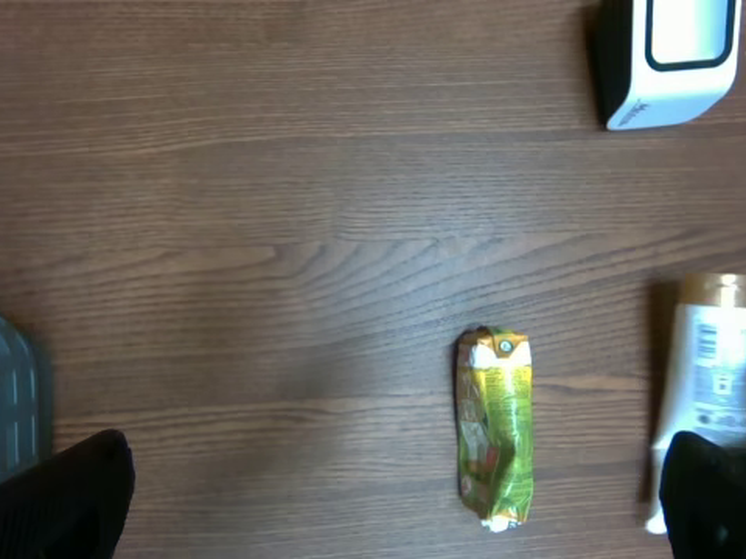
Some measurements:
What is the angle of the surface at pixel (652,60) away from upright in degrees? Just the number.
75

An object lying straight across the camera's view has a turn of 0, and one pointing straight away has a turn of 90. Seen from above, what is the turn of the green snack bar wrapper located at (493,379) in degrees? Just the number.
89

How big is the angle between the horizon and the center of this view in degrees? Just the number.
84

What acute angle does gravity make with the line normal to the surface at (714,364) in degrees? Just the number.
24

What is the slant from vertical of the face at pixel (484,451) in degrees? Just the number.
19

